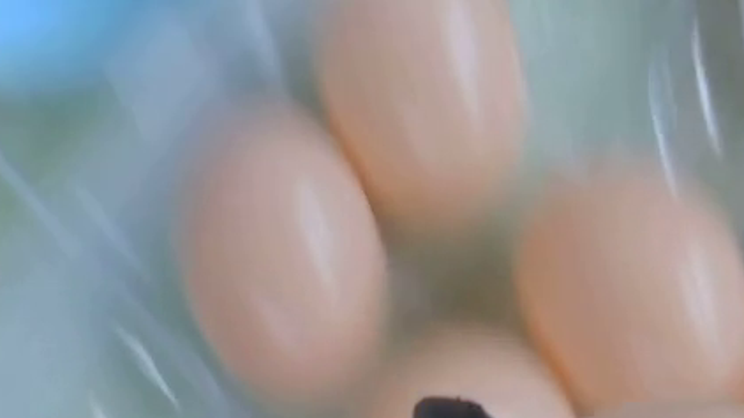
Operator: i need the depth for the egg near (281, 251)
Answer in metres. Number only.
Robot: 0.222
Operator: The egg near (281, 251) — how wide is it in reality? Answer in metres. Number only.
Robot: 0.045
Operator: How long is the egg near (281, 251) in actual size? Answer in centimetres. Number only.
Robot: 6.4
